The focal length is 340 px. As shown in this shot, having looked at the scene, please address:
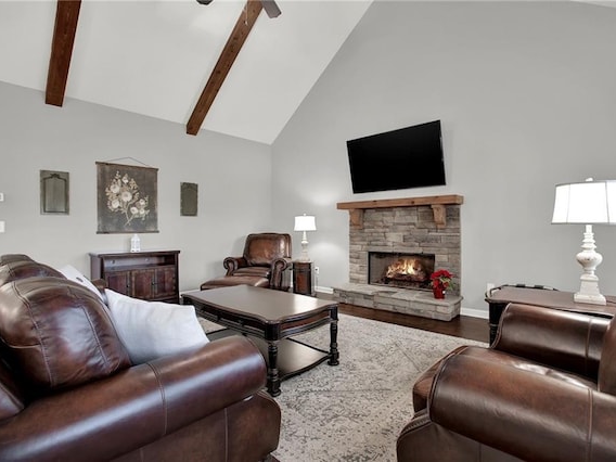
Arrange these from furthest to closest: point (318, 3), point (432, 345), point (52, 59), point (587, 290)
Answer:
point (318, 3), point (52, 59), point (432, 345), point (587, 290)

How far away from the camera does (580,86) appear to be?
3.34m

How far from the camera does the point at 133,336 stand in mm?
1254

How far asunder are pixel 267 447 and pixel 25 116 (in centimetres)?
468

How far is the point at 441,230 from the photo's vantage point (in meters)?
4.34

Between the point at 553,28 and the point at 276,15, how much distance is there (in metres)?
2.88

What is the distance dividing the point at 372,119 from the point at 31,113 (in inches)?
172

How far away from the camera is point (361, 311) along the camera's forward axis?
4.32 meters

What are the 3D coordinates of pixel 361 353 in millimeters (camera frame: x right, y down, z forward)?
(457, 1034, 2858)

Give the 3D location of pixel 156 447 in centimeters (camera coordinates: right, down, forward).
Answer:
(-48, 68, 107)

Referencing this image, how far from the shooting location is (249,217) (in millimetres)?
6230

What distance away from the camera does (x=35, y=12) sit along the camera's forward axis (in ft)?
11.5

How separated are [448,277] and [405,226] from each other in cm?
94

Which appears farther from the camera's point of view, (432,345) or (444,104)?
(444,104)

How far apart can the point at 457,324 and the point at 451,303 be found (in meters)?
0.28

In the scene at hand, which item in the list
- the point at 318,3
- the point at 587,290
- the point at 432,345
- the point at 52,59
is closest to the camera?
the point at 587,290

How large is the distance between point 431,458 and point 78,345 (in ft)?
3.82

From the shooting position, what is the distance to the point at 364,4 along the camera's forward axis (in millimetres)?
4900

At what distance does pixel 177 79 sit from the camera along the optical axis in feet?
15.7

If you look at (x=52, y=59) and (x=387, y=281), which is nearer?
(x=52, y=59)

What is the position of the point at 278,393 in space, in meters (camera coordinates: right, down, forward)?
(-0.19, 1.04, 2.17)

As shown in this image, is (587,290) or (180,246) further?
(180,246)

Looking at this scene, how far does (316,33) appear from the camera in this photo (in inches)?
198
